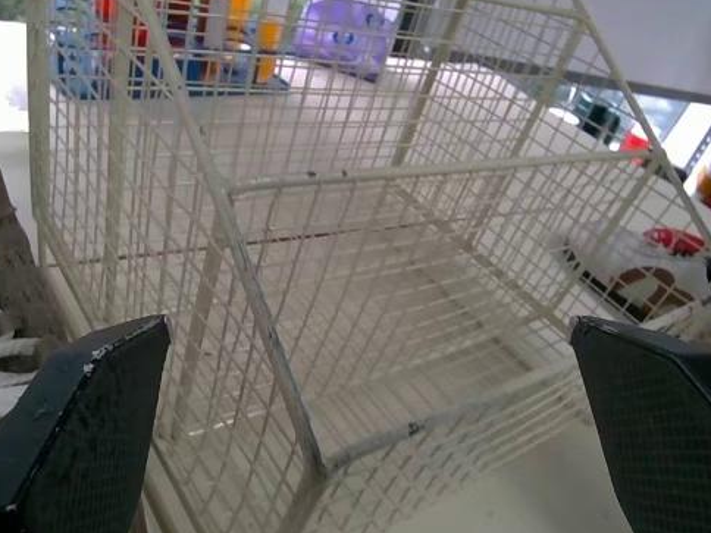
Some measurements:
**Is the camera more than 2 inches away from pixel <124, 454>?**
yes

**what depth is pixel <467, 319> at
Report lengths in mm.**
369

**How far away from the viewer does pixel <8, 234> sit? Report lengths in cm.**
21.5

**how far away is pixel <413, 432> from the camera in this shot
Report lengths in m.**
0.146

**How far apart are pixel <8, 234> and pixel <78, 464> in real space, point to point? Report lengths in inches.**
7.4

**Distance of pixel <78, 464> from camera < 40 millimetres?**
no

